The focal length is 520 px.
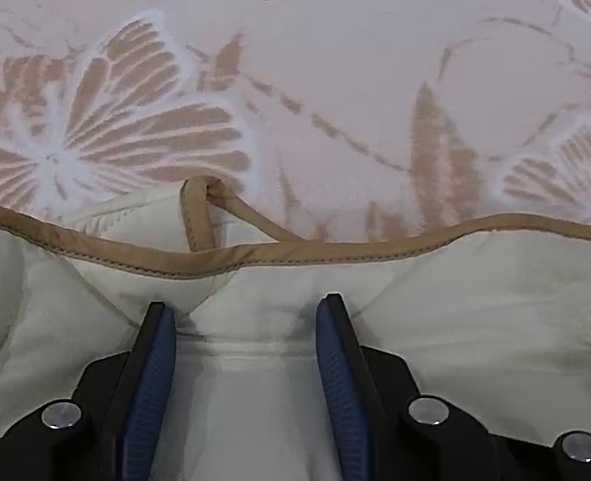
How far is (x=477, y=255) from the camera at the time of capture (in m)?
0.124

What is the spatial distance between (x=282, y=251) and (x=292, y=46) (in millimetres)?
84

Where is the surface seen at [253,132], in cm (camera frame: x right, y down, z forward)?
(-1.3, -3.3, 15.7)

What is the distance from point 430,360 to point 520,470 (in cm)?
4.3

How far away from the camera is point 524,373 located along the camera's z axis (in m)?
0.109

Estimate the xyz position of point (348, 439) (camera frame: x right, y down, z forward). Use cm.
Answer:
(1.0, 3.5, 8.7)

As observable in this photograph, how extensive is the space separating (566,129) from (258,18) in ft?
0.394

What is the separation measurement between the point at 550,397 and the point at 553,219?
49 mm

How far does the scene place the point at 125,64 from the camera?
0.579 ft

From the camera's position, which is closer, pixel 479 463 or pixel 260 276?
pixel 479 463

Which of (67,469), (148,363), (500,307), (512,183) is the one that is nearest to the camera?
(67,469)

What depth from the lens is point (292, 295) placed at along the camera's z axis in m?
0.126

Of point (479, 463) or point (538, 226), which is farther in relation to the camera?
point (538, 226)

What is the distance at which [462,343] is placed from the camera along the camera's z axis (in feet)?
0.375

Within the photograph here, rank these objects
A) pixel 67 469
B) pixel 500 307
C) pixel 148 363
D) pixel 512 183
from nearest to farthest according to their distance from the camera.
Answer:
pixel 67 469, pixel 148 363, pixel 500 307, pixel 512 183

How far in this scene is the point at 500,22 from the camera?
7.11 inches

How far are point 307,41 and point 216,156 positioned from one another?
6.0cm

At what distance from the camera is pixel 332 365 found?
102mm

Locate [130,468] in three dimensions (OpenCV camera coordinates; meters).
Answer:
(-0.024, 0.036, 0.072)

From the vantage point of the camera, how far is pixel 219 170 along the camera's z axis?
0.150 metres

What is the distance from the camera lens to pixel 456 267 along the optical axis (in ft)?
0.405

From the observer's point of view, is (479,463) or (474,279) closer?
(479,463)

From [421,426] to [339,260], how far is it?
5.9 cm
